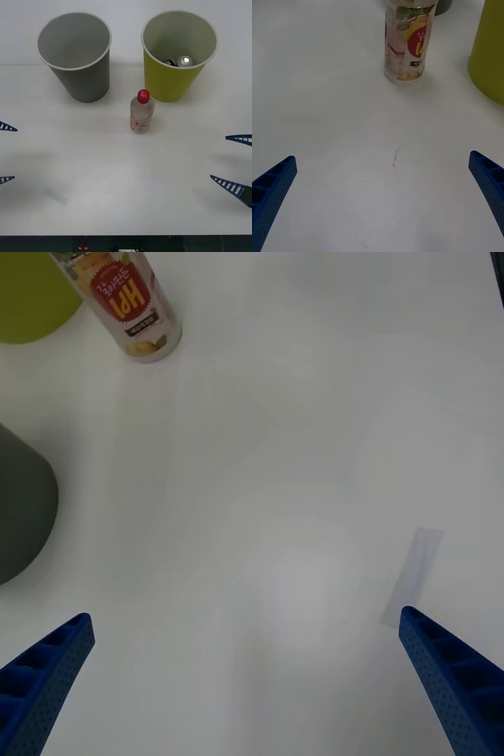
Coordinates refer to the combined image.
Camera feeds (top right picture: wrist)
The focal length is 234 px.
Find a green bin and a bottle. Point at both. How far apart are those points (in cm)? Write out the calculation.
Green bin: at (501, 22), depth ≈ 29.2 cm
Bottle: at (410, 10), depth ≈ 28.1 cm
Offset across the image ≈ 11.7 cm
Depth offset = 29.2 - 28.1 = 1.1 cm
Straight-line distance = √(offset across the image² + depth offset²) = √(11.7² + 1.1²) = 11.8 cm
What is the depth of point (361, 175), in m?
0.285
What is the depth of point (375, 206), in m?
0.263
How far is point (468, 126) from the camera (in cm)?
34.0
